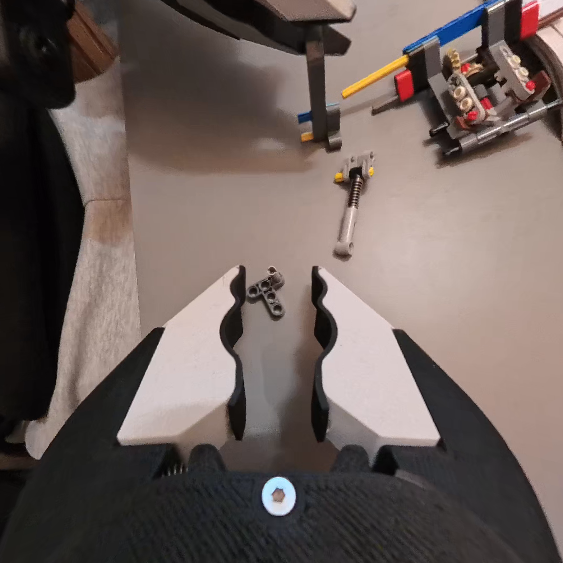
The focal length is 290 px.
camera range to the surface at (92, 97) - 12.4in
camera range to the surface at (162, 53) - 9.1in
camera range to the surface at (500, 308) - 6.0in
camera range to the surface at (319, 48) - 5.4in
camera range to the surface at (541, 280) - 6.0in
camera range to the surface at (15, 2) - 5.6in
